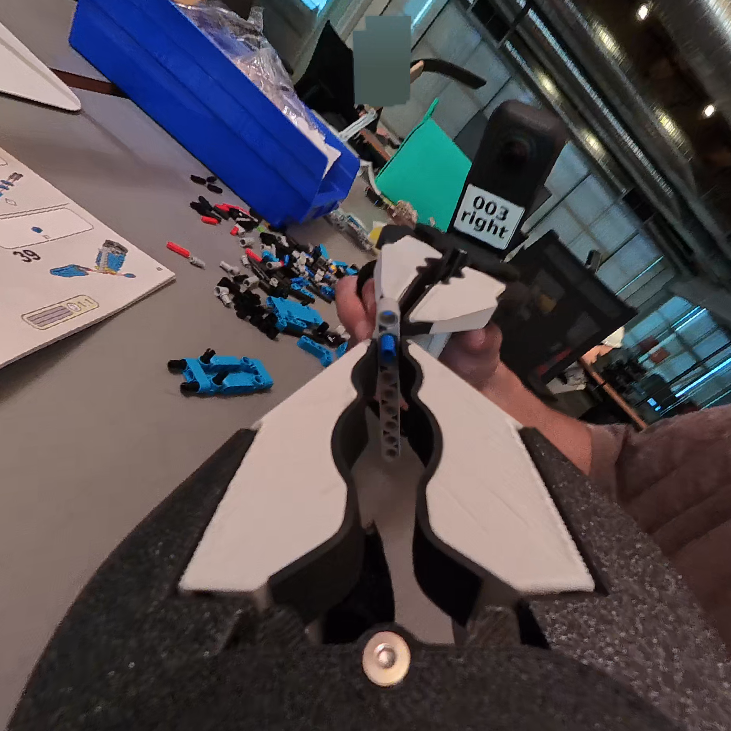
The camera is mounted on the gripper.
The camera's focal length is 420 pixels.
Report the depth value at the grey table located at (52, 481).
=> Approximately 16.5 cm.
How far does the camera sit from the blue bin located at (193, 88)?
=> Approximately 45.7 cm.
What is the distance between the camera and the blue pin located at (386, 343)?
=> Approximately 13.7 cm.
